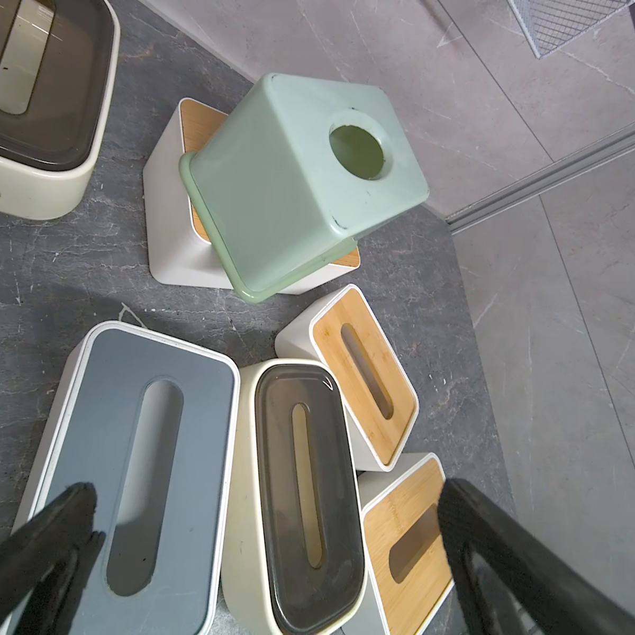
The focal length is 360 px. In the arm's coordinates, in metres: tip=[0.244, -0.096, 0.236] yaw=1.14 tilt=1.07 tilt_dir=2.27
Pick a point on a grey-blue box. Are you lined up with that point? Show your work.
Grey-blue box: at (143, 468)
Spot straight below the gripper: (79, 494)
Error right in the image: about 0.024 m
Error up in the image: about 0.014 m
Image right, in the arm's axes = (cos(yaw), sin(yaw)) = (cos(1.14), sin(1.14)) = (0.418, 0.909)
Image up, in the arm's axes = (-sin(yaw), cos(yaw)) = (-0.909, 0.418)
Move = error right * image right + error up * image up = 0.024 * (0.418, 0.909) + 0.014 * (-0.909, 0.418) = (-0.003, 0.028) m
New position = tip + move = (0.244, -0.096) + (-0.003, 0.028) = (0.241, -0.068) m
Length of the move = sqrt((-0.003)^2 + 0.028^2) = 0.028 m
Lined up (within 0.02 m)? 0.028 >= 0.02, so no
